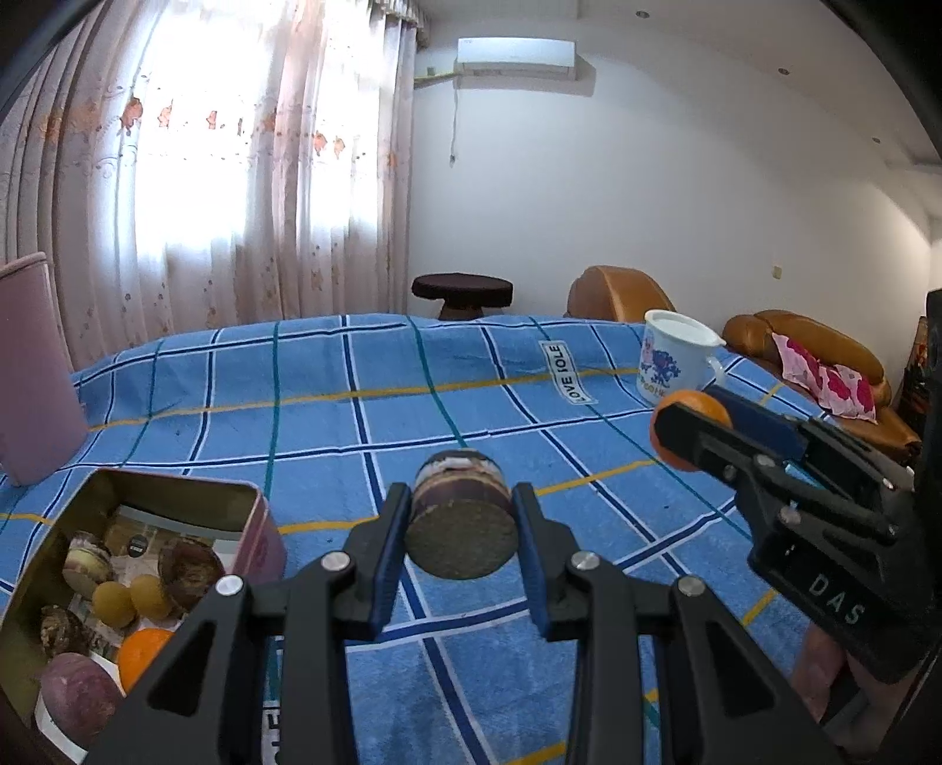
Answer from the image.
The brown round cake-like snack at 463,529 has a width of 2.8 centimetres.
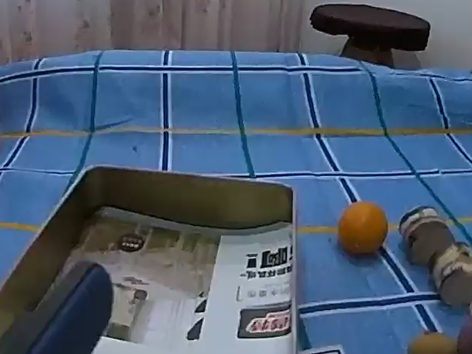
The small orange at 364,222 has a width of 3.5 centimetres.
